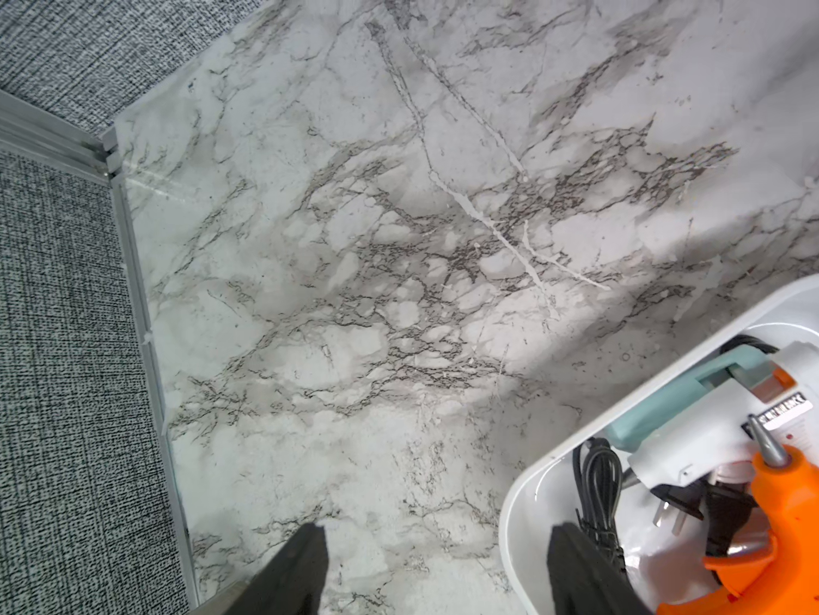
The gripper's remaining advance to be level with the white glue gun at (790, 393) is 8 cm.
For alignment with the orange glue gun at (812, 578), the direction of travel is right.
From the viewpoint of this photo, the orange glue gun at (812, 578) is 17 cm away.
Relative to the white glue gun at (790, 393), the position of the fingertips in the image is lower.
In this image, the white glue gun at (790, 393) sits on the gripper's right.
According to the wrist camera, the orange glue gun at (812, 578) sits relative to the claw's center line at 9 cm down.
